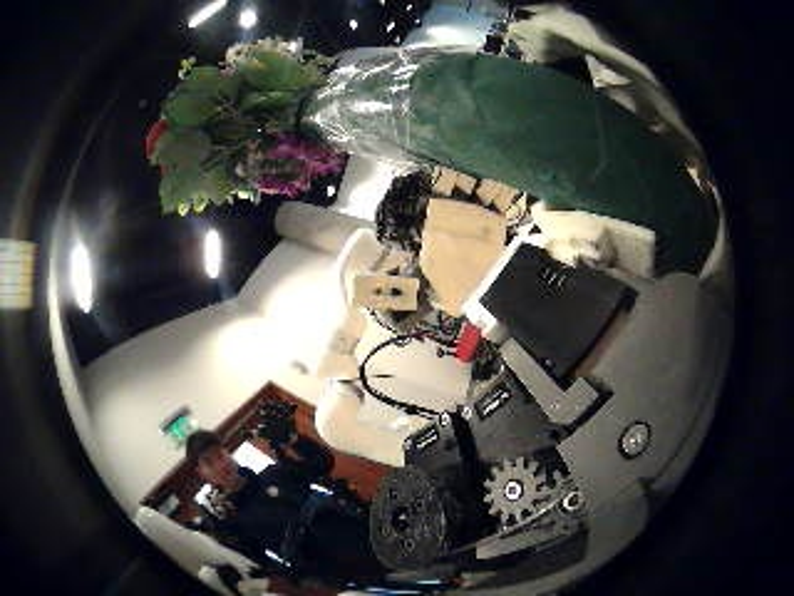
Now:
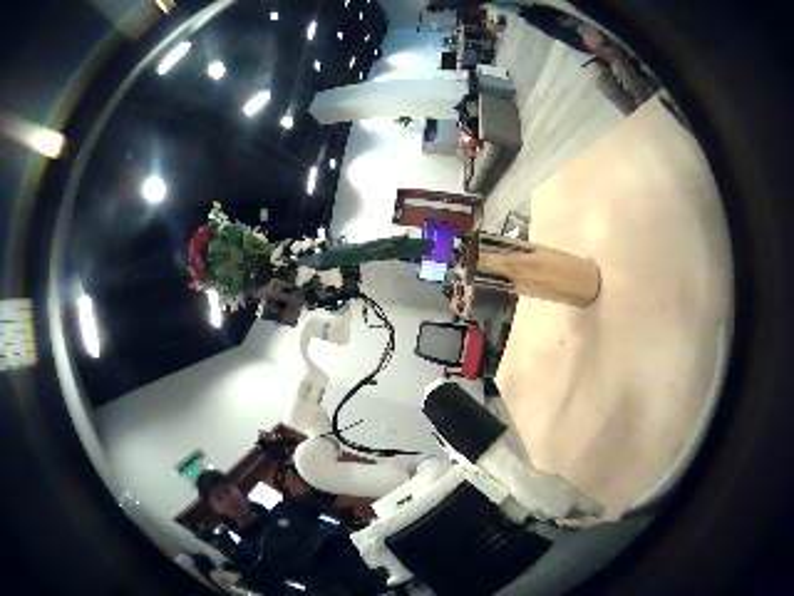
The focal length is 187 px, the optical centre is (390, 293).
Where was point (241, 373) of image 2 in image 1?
[231, 328]
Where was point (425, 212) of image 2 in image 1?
hidden
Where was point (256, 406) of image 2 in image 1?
[245, 364]
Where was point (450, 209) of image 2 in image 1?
hidden
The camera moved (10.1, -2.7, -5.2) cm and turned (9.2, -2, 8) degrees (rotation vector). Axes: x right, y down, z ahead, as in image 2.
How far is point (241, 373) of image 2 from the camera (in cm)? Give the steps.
Same point in image 1: (231, 328)
Lens distortion: too large to triangulate
Depth by eye: about 196.2 cm
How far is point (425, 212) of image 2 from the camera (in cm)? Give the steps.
Same point in image 1: hidden, so can't triangulate
Depth by eye: about 420.3 cm
